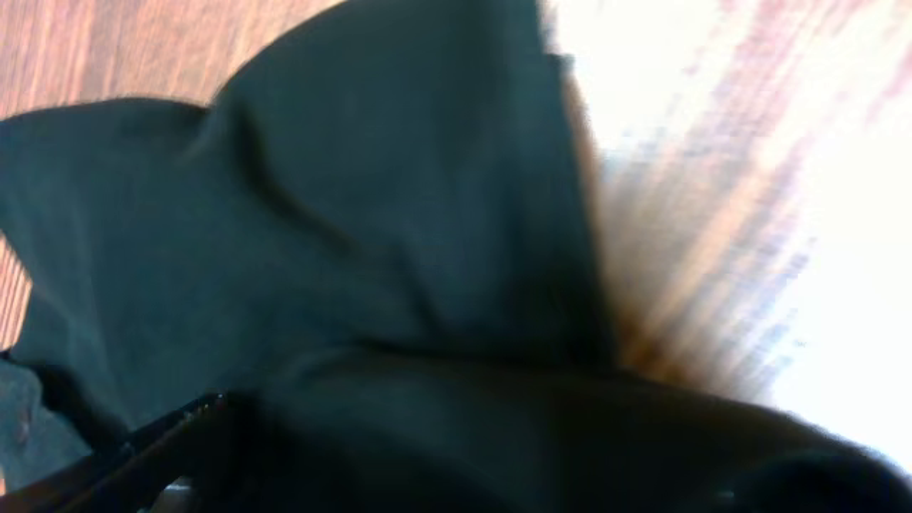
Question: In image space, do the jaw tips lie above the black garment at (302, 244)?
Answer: No

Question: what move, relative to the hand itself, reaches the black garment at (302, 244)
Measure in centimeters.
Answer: Left: 4.6 cm, up: 1.4 cm, forward: 5.6 cm

